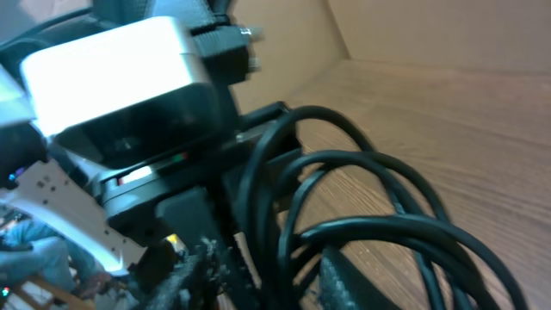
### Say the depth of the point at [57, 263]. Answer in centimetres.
Its depth is about 156.2 cm.

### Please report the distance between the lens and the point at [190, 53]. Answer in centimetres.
7.2 cm.

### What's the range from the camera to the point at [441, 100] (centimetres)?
The point at [441, 100] sits about 59.6 cm away.

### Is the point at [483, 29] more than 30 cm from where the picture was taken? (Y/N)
Y

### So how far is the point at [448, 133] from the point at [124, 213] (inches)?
Close to 22.0 in.

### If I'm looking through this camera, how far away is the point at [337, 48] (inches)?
41.8 in or so.

